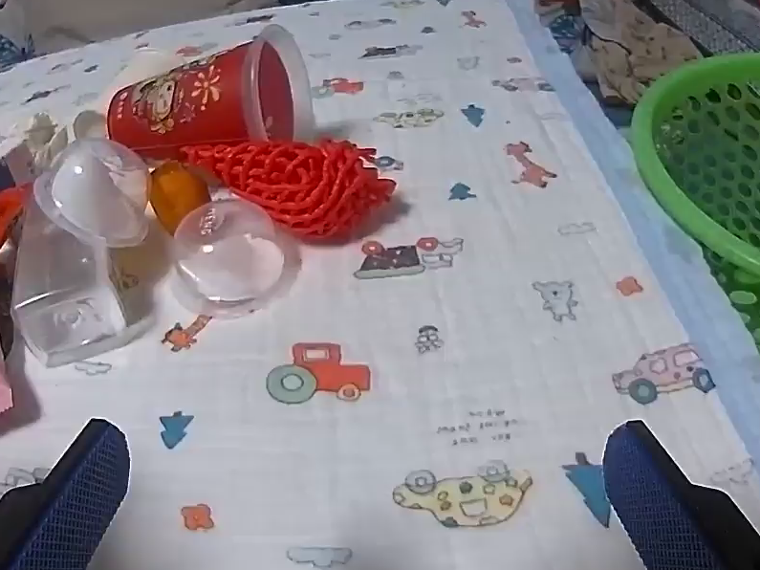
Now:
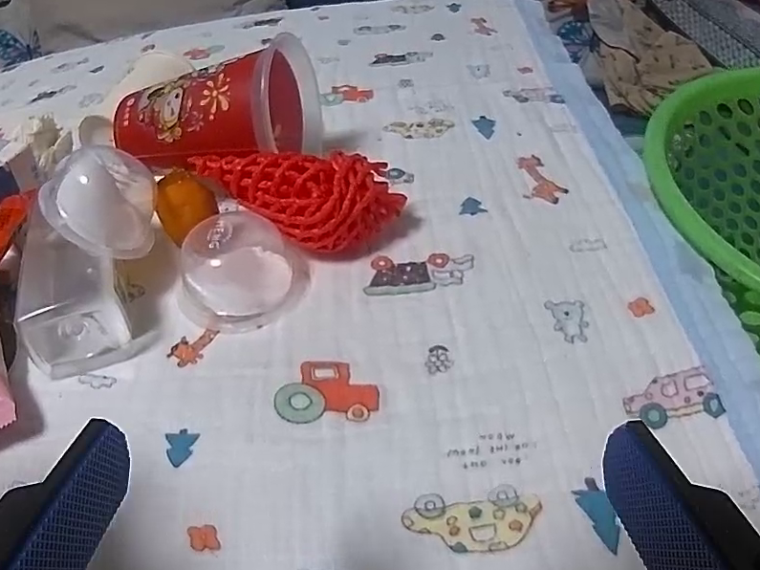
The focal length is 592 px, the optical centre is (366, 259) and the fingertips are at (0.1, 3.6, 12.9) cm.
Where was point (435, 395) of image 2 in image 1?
[425, 376]
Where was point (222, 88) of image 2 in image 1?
[213, 79]
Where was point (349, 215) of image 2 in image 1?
[339, 200]
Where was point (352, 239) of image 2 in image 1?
[342, 224]
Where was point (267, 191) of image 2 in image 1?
[258, 178]
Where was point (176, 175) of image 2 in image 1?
[169, 166]
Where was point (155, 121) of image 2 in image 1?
[148, 114]
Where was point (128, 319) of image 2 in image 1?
[123, 307]
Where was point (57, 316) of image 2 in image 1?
[53, 303]
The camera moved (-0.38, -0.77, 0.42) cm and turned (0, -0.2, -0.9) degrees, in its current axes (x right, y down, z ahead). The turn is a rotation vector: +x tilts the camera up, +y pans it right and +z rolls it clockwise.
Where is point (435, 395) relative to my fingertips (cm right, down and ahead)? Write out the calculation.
Same point in image 1: (425, 376)
Lens distortion: too large to triangulate
Depth: about 24.5 cm
Right of the camera: about 2.9 cm
Down from the camera: about 5.8 cm
From the fingertips = (right, down, depth) - fingertips = (2.9, 5.8, 24.5) - (0.1, 3.6, 12.9) = (2.8, 2.2, 11.6) cm
Would closing now pinch that exact spot? no
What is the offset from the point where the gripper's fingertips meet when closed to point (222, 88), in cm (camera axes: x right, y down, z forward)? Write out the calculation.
Same point in image 1: (213, 79)
Lens distortion: too large to triangulate
Depth: about 30.7 cm
Right of the camera: about -7.9 cm
Down from the camera: about -9.3 cm
From the fingertips = (right, down, depth) - fingertips = (-7.9, -9.3, 30.7) - (0.1, 3.6, 12.9) = (-8.0, -12.9, 17.8) cm
Would closing now pinch that exact spot? no
